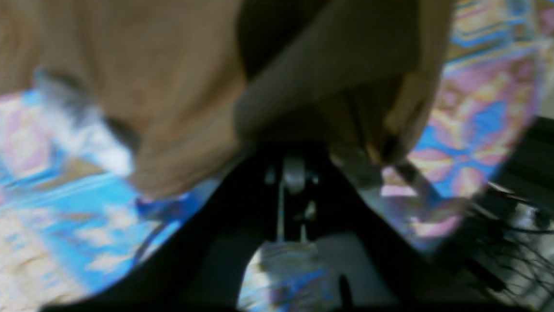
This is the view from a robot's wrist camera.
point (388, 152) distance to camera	5.3 inches
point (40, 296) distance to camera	6.3 inches
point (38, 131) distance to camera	5.2 inches
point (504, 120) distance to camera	5.0 inches
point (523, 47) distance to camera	4.6 inches
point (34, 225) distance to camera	5.8 inches
